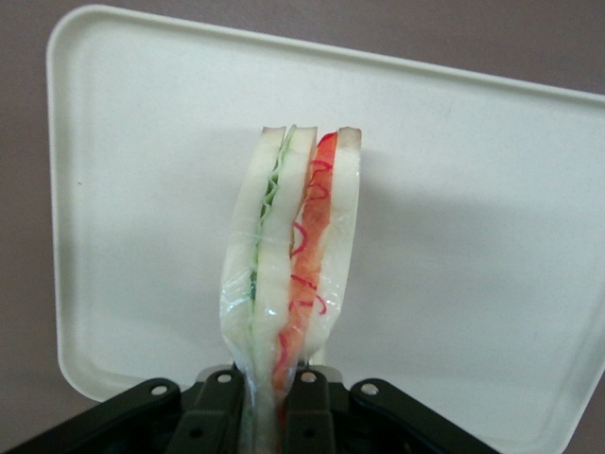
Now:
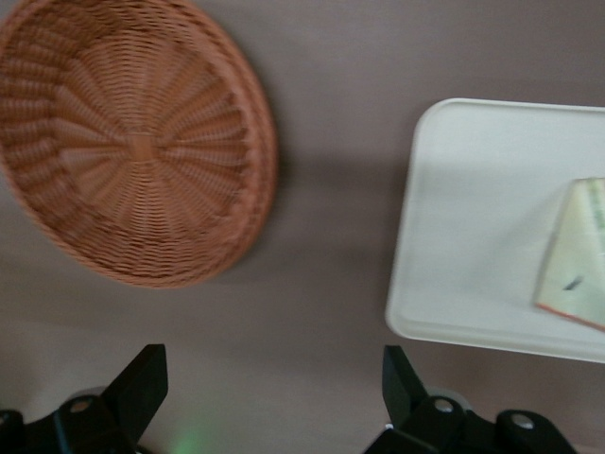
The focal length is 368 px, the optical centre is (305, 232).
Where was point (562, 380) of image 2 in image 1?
out of view
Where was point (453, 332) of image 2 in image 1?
hidden
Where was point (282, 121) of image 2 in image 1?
out of view
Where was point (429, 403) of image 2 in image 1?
on the gripper
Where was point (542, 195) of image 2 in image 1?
hidden
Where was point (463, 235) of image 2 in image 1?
[163, 244]
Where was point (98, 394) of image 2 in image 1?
on the gripper
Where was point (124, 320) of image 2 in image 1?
out of view
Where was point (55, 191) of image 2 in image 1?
out of view
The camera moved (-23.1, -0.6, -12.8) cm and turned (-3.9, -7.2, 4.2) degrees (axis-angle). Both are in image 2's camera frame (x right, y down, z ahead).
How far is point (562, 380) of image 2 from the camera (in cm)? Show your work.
Match in image 1: out of view, so can't triangulate
Depth ≈ 43.1 cm
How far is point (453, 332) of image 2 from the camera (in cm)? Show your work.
Match in image 1: hidden, so can't triangulate
Depth ≈ 42.8 cm
